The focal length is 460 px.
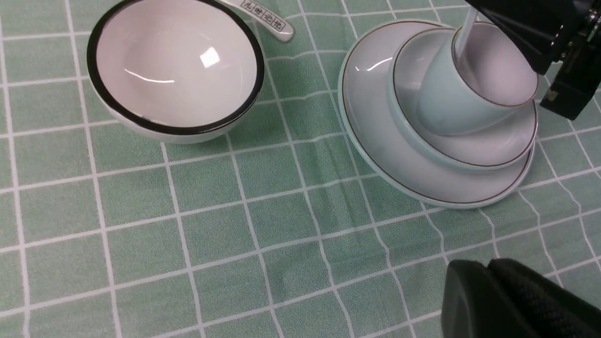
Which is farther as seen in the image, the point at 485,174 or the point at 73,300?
the point at 485,174

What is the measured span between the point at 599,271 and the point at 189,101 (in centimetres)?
36.9

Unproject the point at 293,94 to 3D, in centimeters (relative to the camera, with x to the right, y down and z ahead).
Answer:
(-0.6, -6.2, 38.3)

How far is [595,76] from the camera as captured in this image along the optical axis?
0.806 feet

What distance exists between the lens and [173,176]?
33.0 centimetres

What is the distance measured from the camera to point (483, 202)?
367 mm

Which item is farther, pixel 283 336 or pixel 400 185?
pixel 400 185

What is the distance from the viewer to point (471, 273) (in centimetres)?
10.5

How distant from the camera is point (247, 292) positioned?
31.0cm

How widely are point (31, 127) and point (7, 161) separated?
2.8cm

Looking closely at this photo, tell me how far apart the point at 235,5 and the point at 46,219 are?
0.741ft

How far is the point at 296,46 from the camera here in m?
0.40

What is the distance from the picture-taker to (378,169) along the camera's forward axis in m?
0.35

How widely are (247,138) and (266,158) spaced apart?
2.2 cm

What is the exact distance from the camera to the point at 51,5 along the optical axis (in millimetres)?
359

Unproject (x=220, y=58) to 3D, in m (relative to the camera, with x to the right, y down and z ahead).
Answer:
(-0.059, -0.081, 0.340)

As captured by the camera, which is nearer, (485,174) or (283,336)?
(283,336)

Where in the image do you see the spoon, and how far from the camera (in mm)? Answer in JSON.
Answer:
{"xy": [464, 34], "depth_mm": 315}
